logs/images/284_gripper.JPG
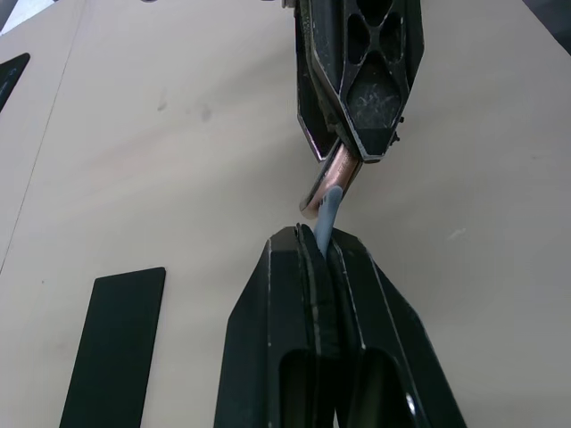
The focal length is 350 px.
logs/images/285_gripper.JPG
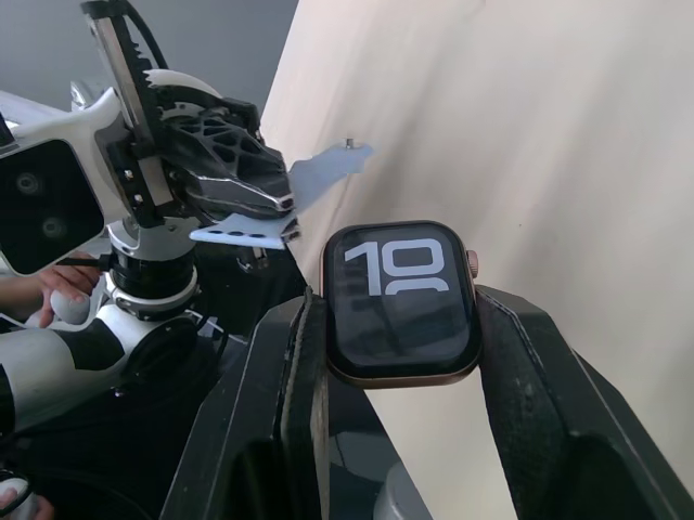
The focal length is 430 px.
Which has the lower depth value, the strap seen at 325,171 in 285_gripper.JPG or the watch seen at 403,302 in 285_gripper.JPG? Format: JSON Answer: {"estimate": "watch"}
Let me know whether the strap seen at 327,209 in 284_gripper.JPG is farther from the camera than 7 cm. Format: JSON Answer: {"estimate": true}
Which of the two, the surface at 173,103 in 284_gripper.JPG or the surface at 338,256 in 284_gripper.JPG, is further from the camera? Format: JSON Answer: {"estimate": "surface at 173,103 in 284_gripper.JPG"}
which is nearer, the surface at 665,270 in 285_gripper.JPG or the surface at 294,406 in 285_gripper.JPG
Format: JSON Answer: {"estimate": "surface at 294,406 in 285_gripper.JPG"}
